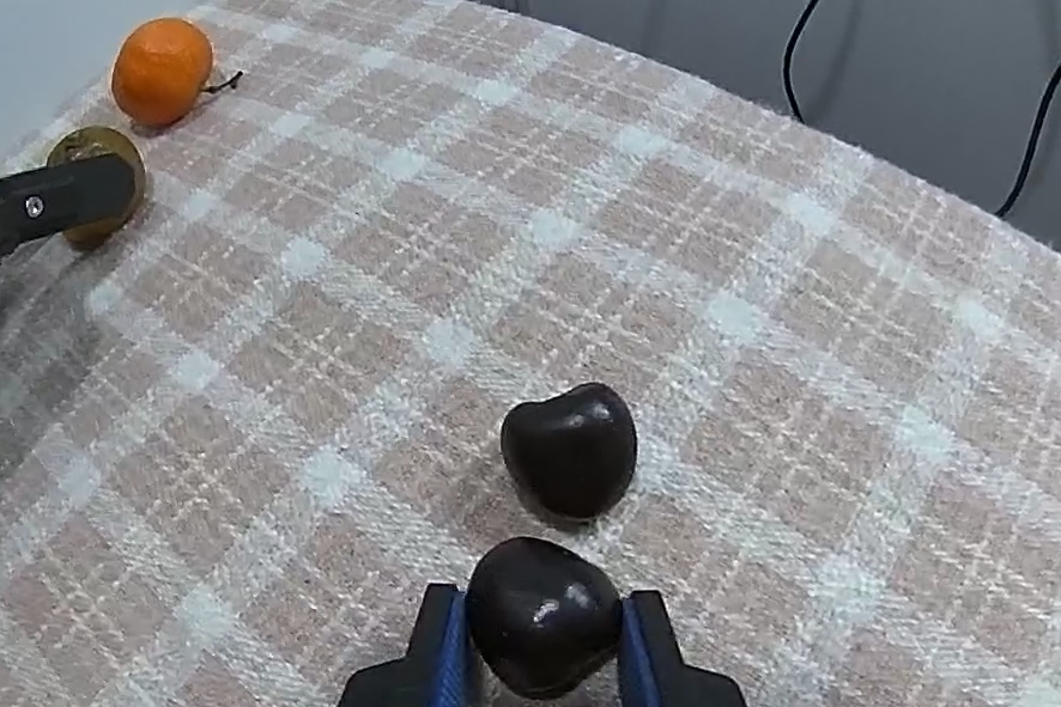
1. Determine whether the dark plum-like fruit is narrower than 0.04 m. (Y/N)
Y.
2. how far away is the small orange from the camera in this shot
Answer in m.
0.20 m.
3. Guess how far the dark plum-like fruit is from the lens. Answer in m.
0.11 m.
